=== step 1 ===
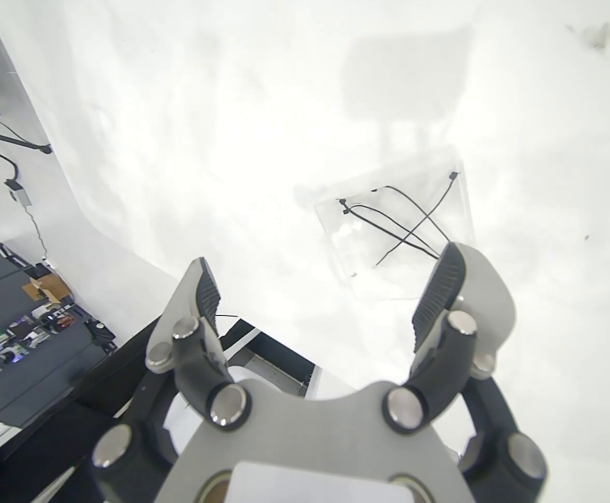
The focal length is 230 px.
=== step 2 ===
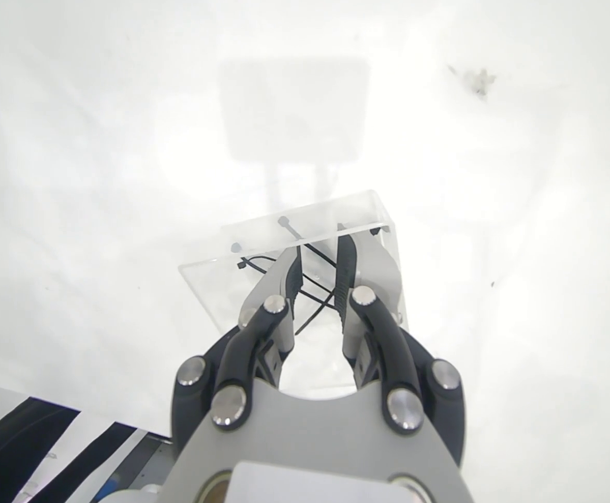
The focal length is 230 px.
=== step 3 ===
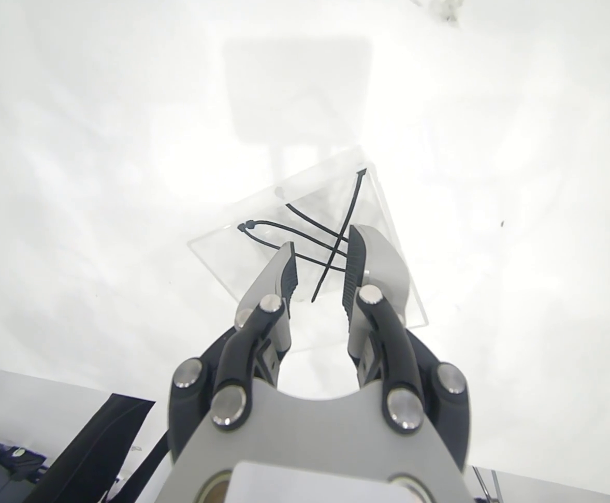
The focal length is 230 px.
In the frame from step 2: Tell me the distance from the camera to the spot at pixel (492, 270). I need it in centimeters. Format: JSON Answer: {"value_cm": 13.1}
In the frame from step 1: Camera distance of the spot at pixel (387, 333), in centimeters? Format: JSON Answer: {"value_cm": 26.3}
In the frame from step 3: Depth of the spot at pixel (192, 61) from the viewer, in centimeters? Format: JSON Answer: {"value_cm": 11.2}
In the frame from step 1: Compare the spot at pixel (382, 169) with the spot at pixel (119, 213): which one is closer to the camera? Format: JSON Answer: {"value": "spot at pixel (382, 169)"}
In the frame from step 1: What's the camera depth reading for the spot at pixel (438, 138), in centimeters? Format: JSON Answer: {"value_cm": 14.1}
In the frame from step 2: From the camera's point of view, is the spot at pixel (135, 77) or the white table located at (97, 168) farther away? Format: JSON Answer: {"value": "white table located at (97, 168)"}
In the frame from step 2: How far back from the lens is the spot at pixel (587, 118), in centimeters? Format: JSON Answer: {"value_cm": 9.0}
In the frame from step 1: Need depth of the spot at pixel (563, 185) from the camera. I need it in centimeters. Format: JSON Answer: {"value_cm": 12.6}
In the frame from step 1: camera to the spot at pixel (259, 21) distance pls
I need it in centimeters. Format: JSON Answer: {"value_cm": 15.3}
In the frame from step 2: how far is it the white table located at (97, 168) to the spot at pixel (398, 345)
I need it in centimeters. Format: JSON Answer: {"value_cm": 18.1}
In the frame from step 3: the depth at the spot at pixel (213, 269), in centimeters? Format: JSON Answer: {"value_cm": 18.6}
